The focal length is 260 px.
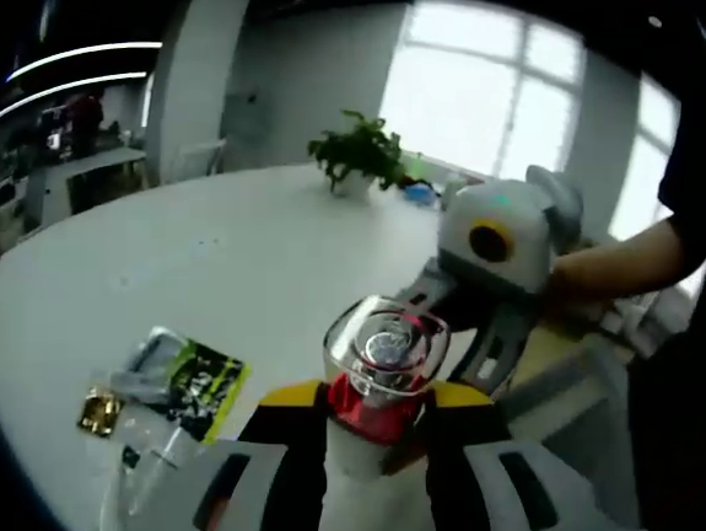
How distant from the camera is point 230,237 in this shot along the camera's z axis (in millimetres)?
554

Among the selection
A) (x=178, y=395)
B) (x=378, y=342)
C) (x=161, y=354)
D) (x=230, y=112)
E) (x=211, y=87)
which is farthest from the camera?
(x=230, y=112)

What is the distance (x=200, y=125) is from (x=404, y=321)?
10.076 feet

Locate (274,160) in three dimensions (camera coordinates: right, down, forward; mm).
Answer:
(-980, -1276, 2935)

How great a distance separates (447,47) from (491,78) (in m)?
0.51

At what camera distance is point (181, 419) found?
0.20 m

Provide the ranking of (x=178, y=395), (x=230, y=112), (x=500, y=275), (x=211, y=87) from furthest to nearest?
(x=230, y=112), (x=211, y=87), (x=178, y=395), (x=500, y=275)

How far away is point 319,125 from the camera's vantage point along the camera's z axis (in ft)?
8.31

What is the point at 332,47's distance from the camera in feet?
6.92

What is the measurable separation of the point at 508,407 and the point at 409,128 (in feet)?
7.97

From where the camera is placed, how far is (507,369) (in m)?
0.12

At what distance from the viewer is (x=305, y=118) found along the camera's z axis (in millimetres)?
2563

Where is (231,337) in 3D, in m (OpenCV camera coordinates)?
(-0.166, 0.097, 0.319)

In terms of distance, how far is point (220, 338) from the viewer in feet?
1.02

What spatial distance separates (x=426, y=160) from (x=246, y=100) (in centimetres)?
252.3

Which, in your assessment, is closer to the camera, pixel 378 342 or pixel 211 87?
pixel 378 342

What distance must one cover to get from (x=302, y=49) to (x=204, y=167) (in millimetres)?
2324

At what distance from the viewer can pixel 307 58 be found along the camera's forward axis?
7.422ft

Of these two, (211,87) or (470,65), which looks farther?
(211,87)

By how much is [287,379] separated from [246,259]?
28.4 centimetres

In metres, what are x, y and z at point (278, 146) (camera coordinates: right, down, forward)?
(-0.922, -1.414, 2.839)

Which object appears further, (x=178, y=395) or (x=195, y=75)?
(x=195, y=75)

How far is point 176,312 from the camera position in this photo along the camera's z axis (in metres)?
0.33
